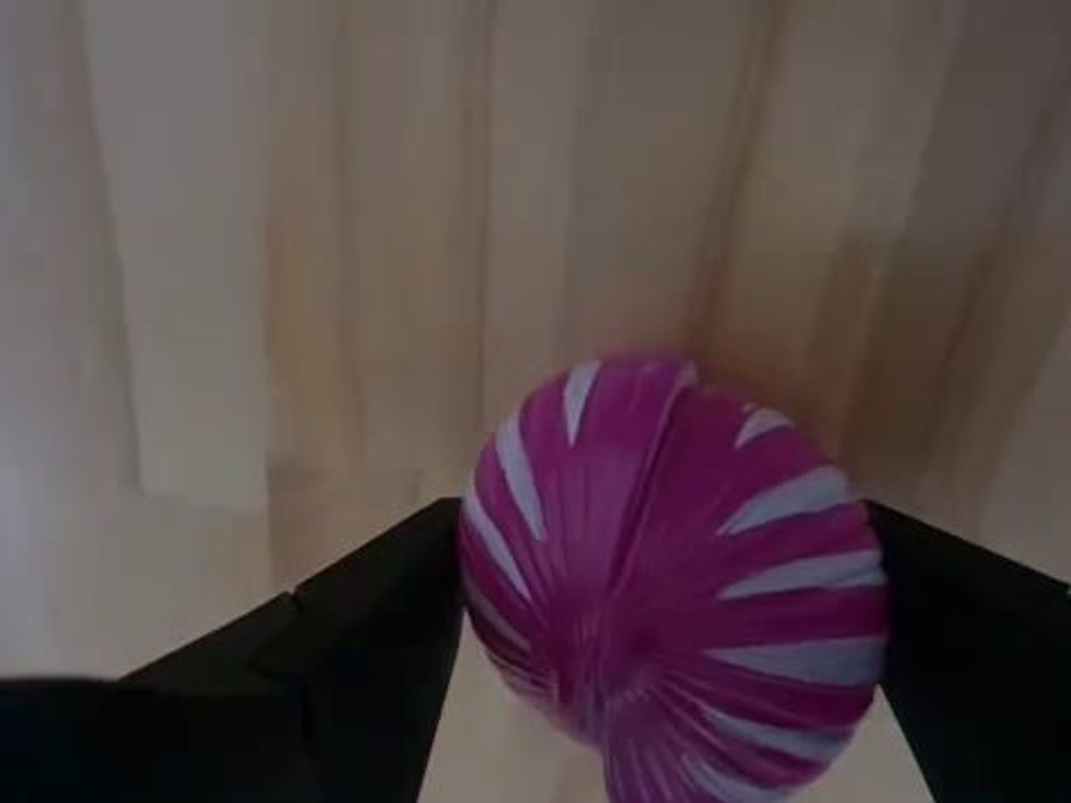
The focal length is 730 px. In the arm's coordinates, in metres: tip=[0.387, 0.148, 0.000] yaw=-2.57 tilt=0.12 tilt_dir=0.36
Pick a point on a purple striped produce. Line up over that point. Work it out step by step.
Purple striped produce: pixel (669, 572)
Spot straight below the gripper: (657, 539)
Offset right in the image ≈ 0.002 m
Offset up in the image ≈ 0.009 m (measured parallel to the ground, though from here the point appears below the landing spot)
Image right, in the arm's axes = (cos(yaw), sin(yaw)) = (cos(-2.57), sin(-2.57)) = (-0.841, -0.541)
Image up, in the arm's axes = (-sin(yaw), cos(yaw)) = (0.541, -0.841)
Move = offset right * image right + offset up * image up = 0.002 * (-0.841, -0.541) + 0.009 * (0.541, -0.841) = (0.003, -0.009) m
Goal = tip + move = (0.387, 0.148) + (0.003, -0.009) = (0.390, 0.139) m
Distance to move = sqrt(0.003^2 + (-0.009)^2) = 0.009 m
Already lined up (within 0.02 m)? 0.009 < 0.02, so yes
